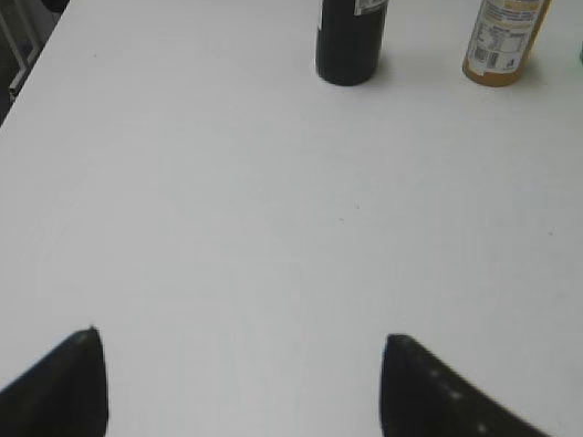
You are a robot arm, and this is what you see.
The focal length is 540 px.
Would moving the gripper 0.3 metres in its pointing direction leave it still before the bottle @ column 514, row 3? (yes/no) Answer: yes
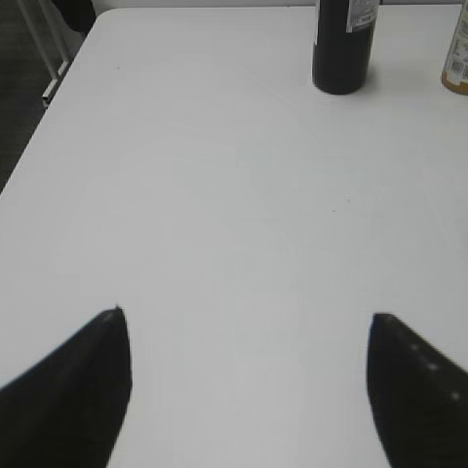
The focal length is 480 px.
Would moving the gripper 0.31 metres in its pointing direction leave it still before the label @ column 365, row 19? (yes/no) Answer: yes
